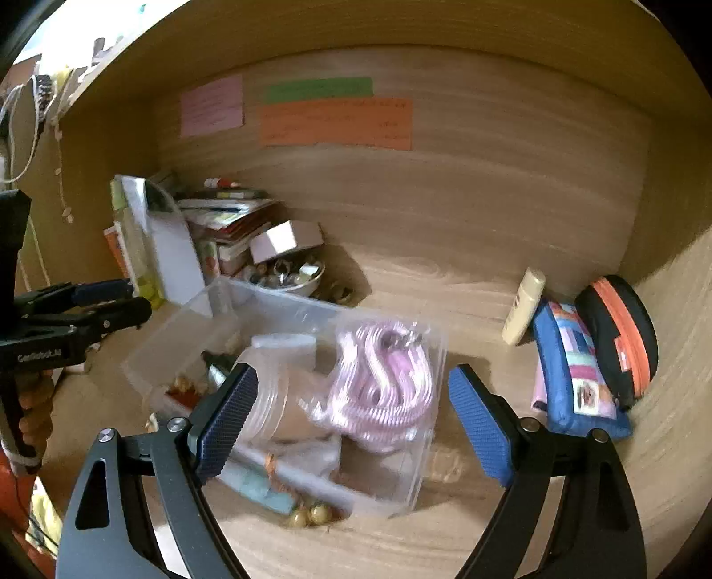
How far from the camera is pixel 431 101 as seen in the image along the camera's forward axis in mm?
239

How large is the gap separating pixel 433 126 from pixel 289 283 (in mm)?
254

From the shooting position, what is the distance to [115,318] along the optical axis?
0.416 ft

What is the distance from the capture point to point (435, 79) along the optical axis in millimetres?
222

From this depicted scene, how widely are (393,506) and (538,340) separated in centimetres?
25.5

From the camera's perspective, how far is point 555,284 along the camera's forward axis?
0.966 feet

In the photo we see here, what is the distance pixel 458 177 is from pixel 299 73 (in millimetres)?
239

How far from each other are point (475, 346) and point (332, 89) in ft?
1.196

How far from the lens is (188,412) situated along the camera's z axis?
0.155m

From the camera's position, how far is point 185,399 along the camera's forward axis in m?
0.182

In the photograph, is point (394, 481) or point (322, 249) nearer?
point (394, 481)

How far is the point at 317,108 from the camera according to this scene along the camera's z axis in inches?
11.13

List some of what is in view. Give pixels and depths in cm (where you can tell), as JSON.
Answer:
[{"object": "cream tube", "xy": [523, 307], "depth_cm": 28.1}, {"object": "pink coiled cable", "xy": [387, 383]}, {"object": "round lidded tub", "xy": [276, 383], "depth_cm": 15.2}, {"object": "clear plastic bin", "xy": [178, 330]}, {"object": "blue pouch", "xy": [574, 365], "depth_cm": 19.8}, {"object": "orange-black case", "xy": [623, 339]}]

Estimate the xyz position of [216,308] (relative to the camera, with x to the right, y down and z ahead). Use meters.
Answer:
(-0.158, 0.013, 0.294)

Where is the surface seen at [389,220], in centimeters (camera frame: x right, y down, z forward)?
(4.8, -9.7, 33.8)

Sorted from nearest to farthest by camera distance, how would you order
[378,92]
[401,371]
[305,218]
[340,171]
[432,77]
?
[401,371] → [432,77] → [378,92] → [340,171] → [305,218]

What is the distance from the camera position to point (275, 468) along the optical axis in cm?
13.3

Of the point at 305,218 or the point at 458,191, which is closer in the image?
the point at 458,191
